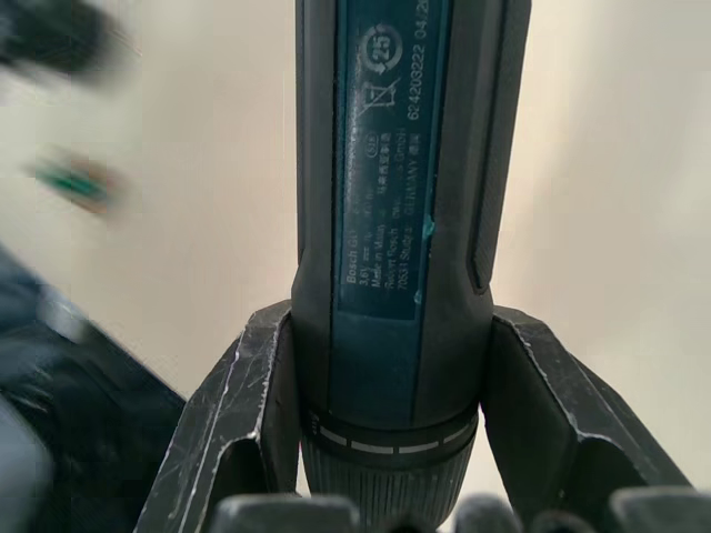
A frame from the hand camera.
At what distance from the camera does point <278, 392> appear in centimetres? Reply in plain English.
Roughly 6.7 centimetres from the viewpoint.

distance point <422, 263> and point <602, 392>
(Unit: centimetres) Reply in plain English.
Roughly 3.2 centimetres in a straight line.

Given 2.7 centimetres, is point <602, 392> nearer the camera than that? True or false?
false

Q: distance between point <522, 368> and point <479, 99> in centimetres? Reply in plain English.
4.1 centimetres or so.

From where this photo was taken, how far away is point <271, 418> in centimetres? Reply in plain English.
Looks like 6.1 centimetres.

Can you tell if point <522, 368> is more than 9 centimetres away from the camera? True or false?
false

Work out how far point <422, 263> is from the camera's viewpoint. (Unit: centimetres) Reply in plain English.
Depth: 6.6 centimetres.

